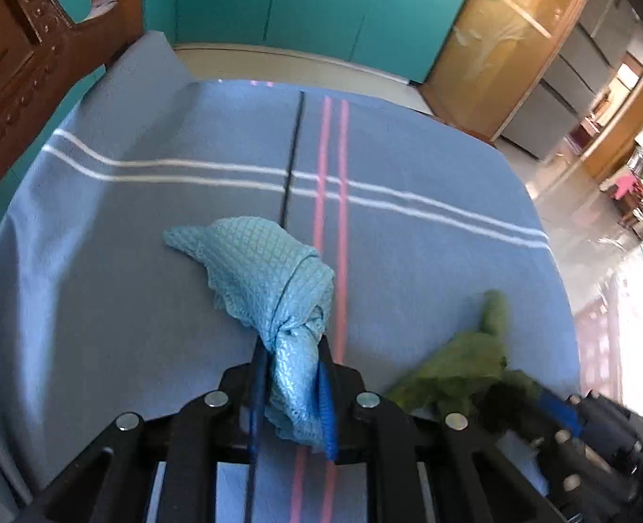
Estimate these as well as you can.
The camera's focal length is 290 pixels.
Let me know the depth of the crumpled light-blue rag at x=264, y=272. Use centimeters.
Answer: 11 cm
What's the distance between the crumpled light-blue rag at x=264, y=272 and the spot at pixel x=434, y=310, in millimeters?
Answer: 102 mm
